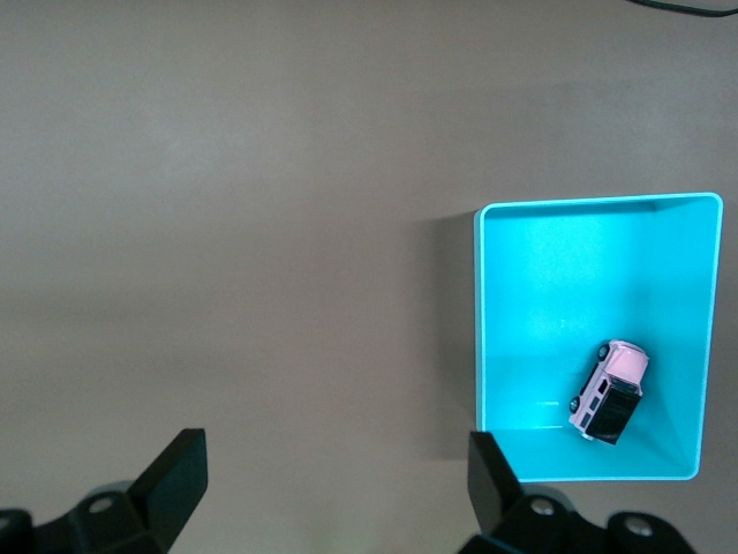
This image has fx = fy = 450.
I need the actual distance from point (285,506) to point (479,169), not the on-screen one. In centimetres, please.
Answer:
54.3 centimetres
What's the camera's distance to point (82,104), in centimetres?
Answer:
55.9 centimetres
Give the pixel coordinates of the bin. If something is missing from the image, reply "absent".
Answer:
(554,276)
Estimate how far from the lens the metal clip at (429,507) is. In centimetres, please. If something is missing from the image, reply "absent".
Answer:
absent
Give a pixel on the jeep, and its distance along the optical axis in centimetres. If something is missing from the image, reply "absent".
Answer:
(609,390), 53.6 centimetres
